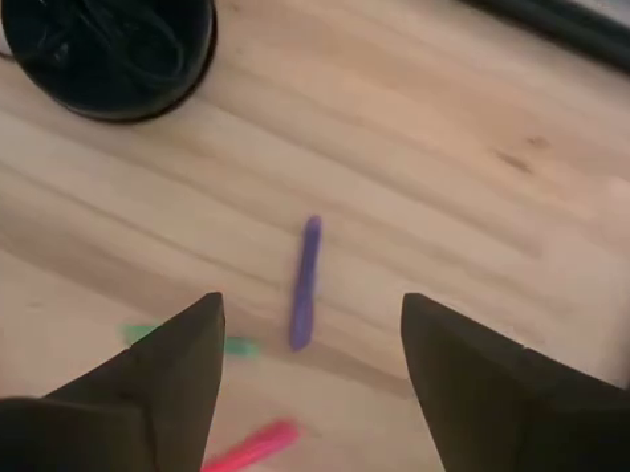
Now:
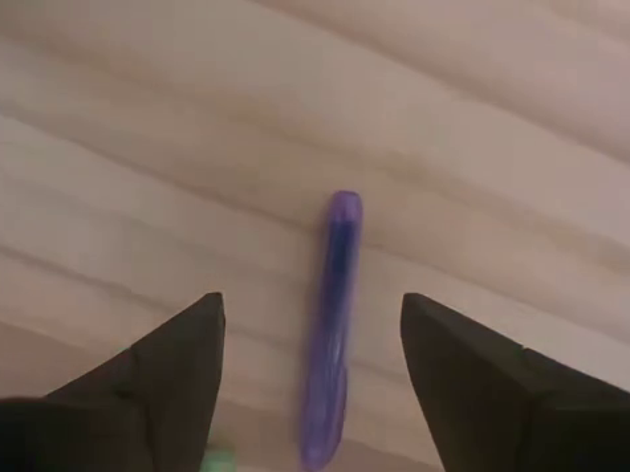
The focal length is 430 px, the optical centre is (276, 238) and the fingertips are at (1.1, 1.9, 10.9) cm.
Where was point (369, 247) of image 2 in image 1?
[327, 243]
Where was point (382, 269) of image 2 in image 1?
[332, 254]
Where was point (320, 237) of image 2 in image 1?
[300, 237]
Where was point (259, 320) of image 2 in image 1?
[267, 274]
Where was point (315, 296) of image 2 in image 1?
[297, 265]
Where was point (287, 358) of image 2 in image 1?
[282, 295]
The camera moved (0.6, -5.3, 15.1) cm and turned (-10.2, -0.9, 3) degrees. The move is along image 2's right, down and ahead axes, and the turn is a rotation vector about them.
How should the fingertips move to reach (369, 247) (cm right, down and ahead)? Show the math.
In image 1: (327, 243)
Lens distortion: small
With the camera's turn undone = (327, 243) rotated by (10.2, 0.9, -3) degrees = (333, 163)
Parallax in y = 163 - 247 = -84 px
Pixels from centre = 163 - 238 = -75 px
Depth = (focal length * move down - pixels from centre * move ahead) / parallax = (430 * (-5.3) - (-75) * 15.1) / (-84) = (-2279 - (-1132.5)) / (-84) = -1146.5 / (-84) = 13.6 cm
Right of the camera = (x - centre x) * depth / focal length = (369 - 276) * 13.6 / 430 = 2.9 cm
Down from the camera = (y - centre y) * depth / focal length = (247 - 238) * 13.6 / 430 = 0.3 cm
Offset = (right, down, depth) - fingertips = (2.9, 0.3, 13.6) - (1.1, 1.9, 10.9) = (1.8, -1.6, 2.7) cm
If I closed now, would that point be between the fingertips? no
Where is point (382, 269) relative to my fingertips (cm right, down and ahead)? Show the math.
In image 1: (332, 254)
Lens distortion: small
With the camera's turn undone = (332, 254) rotated by (10.2, 0.9, -3) degrees = (338, 174)
Parallax in y = 174 - 269 = -95 px
Pixels from centre = 174 - 238 = -64 px
Depth = (focal length * move down - pixels from centre * move ahead) / parallax = (430 * (-5.3) - (-64) * 15.1) / (-95) = (-2279 - (-966.4)) / (-95) = -1312.6 / (-95) = 13.8 cm
Right of the camera = (x - centre x) * depth / focal length = (382 - 276) * 13.8 / 430 = 3.4 cm
Down from the camera = (y - centre y) * depth / focal length = (269 - 238) * 13.8 / 430 = 1.0 cm
Offset = (right, down, depth) - fingertips = (3.4, 1.0, 13.8) - (1.1, 1.9, 10.9) = (2.3, -0.9, 2.9) cm
If I closed now, would that point be between the fingertips? no
